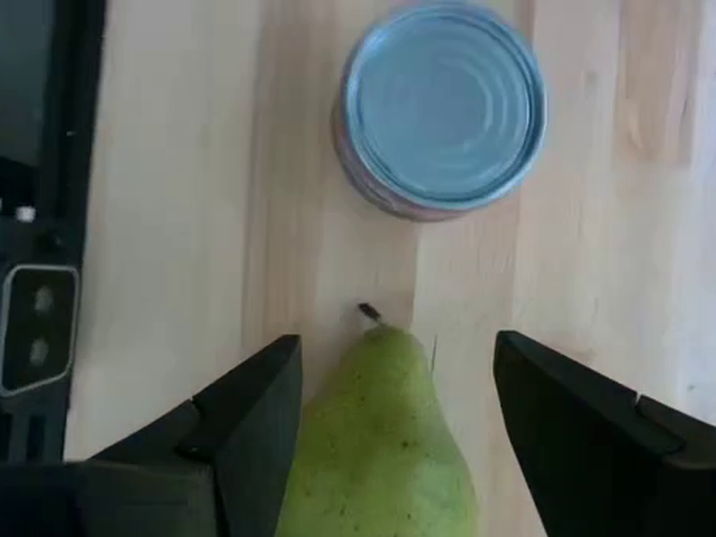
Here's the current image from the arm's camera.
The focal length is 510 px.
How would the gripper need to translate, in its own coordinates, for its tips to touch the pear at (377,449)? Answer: 6 mm left; 51 mm down; 33 mm forward
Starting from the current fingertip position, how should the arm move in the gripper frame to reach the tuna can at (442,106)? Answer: 20 mm right; 49 mm up; 110 mm forward
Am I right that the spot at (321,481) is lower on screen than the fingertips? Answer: yes
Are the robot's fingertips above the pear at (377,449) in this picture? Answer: yes
